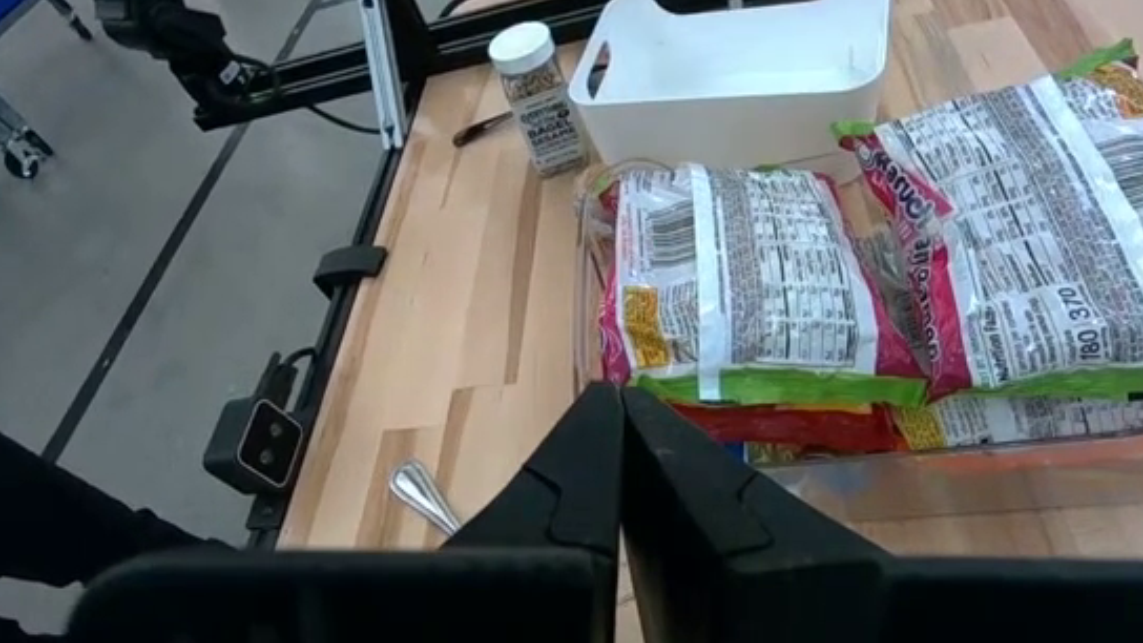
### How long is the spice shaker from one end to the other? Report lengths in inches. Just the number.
4.4

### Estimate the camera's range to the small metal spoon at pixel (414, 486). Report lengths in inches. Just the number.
15.7

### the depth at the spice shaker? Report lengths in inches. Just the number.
17.9

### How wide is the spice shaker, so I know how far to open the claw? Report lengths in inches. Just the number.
1.6

